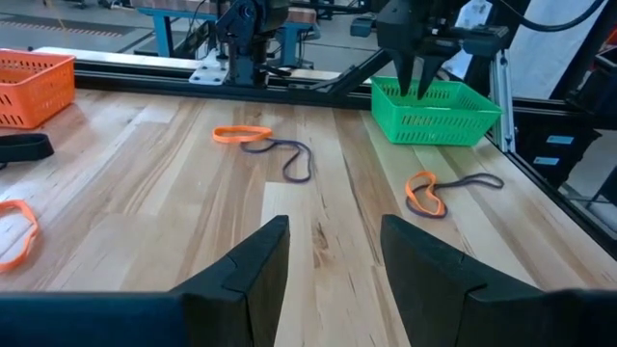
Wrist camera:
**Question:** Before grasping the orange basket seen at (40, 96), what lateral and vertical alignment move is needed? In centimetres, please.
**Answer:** left: 31.9, up: 2.0

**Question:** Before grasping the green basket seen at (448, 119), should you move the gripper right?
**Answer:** Yes.

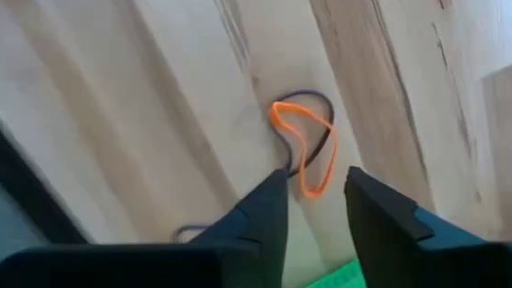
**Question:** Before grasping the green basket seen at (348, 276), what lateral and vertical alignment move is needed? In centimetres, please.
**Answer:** right: 3.1, down: 12.2

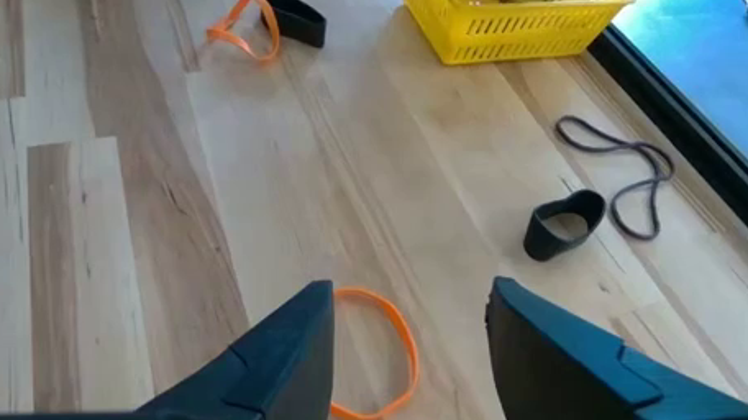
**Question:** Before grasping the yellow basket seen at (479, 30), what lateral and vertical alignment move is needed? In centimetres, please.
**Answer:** right: 6.4, up: 4.4

